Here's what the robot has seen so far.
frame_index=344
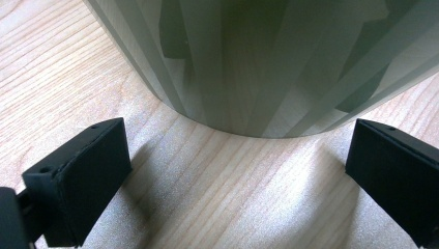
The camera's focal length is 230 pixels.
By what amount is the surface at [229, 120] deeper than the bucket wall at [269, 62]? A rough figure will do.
39 millimetres

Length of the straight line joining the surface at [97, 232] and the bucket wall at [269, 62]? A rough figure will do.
88 millimetres

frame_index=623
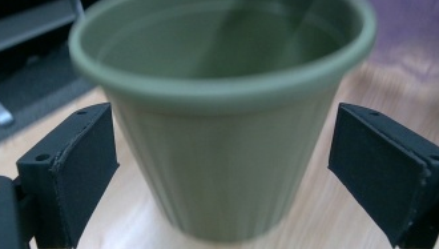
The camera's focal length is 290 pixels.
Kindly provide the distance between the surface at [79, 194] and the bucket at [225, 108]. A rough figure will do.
90 millimetres

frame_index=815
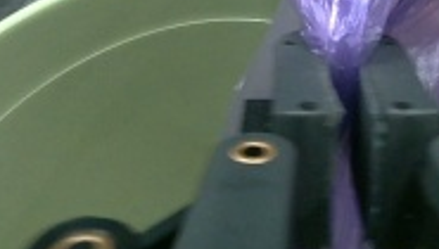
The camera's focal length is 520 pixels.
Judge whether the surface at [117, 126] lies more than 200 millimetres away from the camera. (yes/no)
yes

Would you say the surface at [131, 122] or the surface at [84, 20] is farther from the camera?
the surface at [131, 122]

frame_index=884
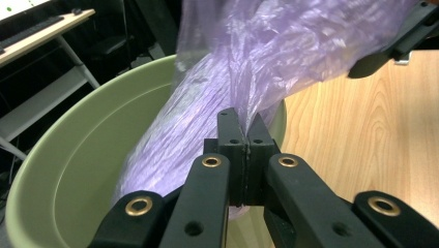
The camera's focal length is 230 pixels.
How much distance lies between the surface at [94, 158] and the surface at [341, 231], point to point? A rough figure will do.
251 millimetres

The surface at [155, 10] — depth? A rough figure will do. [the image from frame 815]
217 millimetres

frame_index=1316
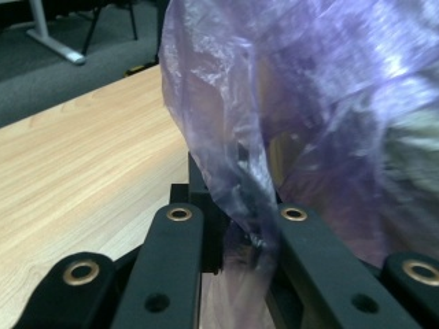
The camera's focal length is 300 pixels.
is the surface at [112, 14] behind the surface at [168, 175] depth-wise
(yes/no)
yes

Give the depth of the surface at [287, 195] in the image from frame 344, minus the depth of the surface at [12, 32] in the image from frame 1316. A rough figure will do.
-1665 millimetres

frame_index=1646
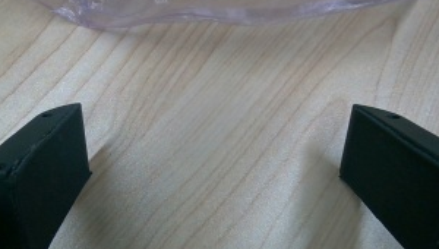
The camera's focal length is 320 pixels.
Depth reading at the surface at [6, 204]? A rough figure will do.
57 millimetres

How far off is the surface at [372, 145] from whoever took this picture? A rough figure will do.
82 millimetres

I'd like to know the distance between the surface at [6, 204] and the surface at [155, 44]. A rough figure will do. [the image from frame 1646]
80 millimetres

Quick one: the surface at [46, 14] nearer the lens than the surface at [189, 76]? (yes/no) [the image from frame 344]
no

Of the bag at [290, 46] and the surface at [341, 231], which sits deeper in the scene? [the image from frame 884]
the bag at [290, 46]

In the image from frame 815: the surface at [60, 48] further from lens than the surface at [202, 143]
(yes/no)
no

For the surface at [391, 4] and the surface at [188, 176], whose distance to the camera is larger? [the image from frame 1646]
the surface at [391, 4]

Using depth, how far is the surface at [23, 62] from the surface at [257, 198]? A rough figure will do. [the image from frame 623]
2207 millimetres

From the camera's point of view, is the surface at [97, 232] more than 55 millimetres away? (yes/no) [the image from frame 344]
yes

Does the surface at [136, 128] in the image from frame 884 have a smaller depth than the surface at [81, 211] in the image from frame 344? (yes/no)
no

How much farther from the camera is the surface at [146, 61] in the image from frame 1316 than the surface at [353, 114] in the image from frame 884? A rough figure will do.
1422 millimetres

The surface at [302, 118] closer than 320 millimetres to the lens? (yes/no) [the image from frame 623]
yes

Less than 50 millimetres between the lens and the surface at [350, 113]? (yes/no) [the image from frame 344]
no

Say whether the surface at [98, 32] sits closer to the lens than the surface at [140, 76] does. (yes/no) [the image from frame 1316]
no

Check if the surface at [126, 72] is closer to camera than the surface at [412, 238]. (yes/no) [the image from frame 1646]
no

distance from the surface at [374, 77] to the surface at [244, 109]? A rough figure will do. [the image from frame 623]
425 millimetres

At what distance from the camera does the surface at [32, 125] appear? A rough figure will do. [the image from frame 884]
1741 millimetres

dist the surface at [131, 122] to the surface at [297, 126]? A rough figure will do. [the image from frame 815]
179 millimetres

